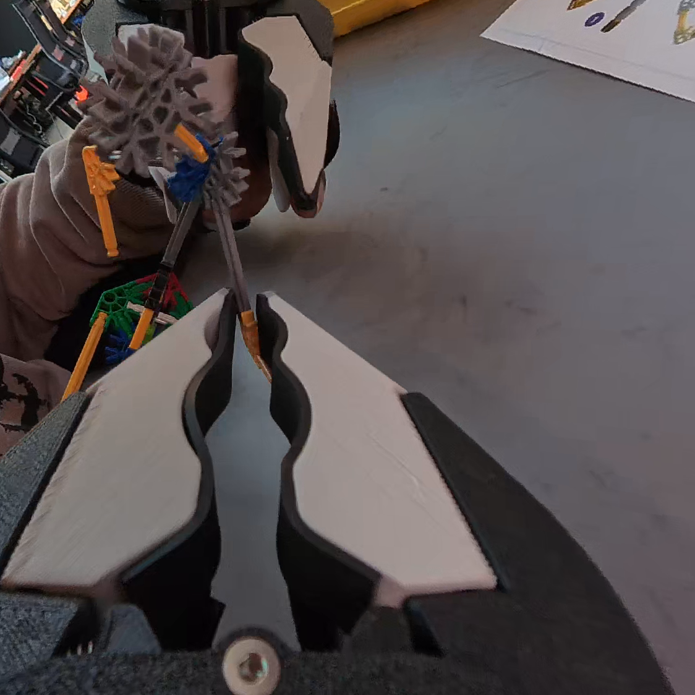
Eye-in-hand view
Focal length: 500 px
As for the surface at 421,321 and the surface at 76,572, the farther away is the surface at 421,321.
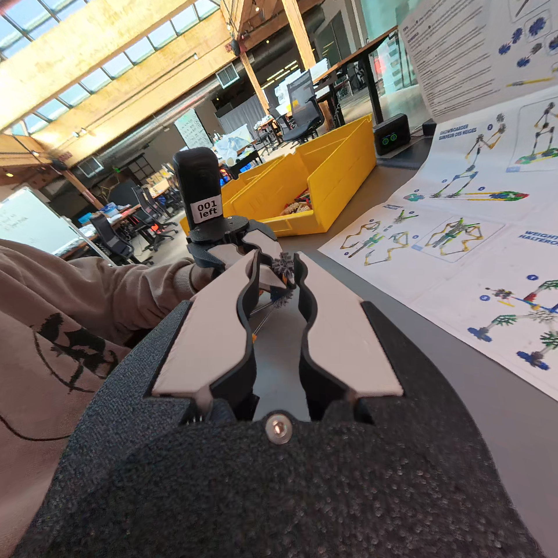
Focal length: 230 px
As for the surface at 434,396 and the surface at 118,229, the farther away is the surface at 118,229.
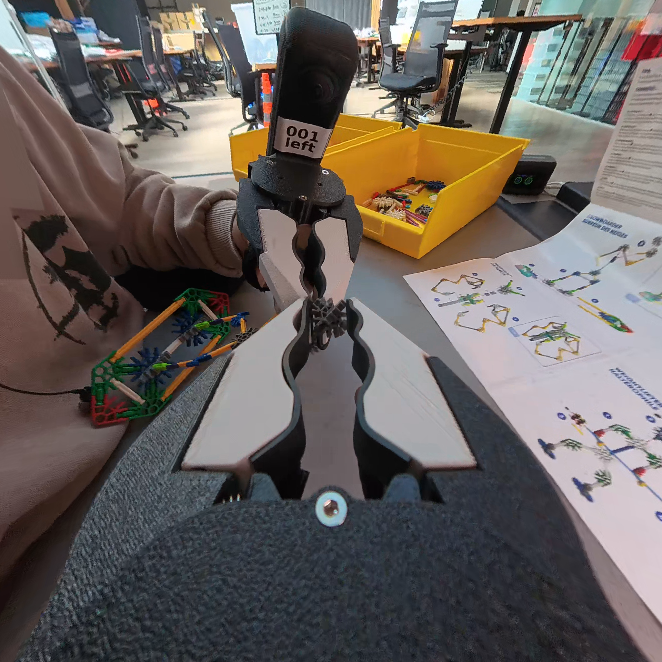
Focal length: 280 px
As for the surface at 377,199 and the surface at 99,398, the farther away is the surface at 377,199.
